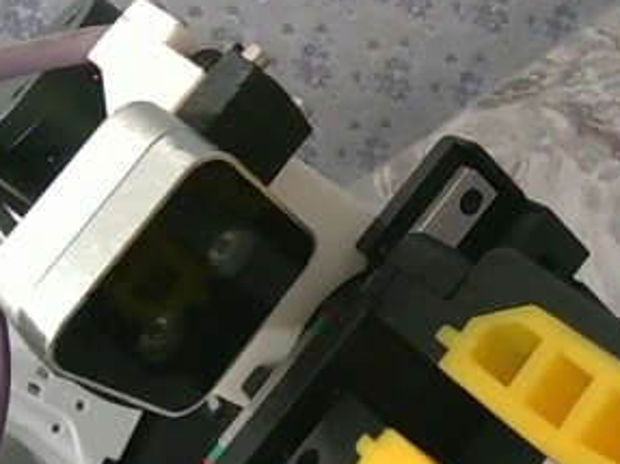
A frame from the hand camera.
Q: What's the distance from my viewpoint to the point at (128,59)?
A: approx. 15.8 cm
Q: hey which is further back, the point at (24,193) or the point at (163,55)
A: the point at (24,193)
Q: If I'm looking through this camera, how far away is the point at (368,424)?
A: approx. 15.6 cm
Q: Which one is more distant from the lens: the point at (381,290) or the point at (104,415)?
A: the point at (104,415)
